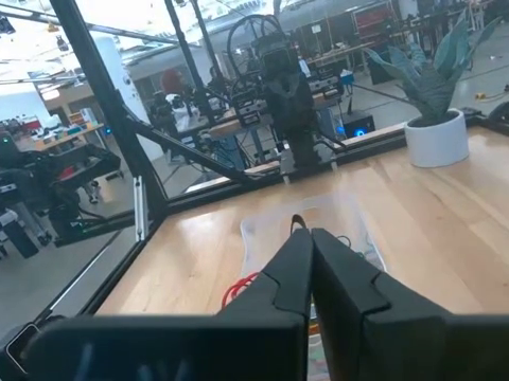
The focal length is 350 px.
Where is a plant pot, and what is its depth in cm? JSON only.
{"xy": [436, 142], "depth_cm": 57.6}
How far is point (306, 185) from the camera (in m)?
0.714
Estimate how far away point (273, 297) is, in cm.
6.4
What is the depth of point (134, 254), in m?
0.654
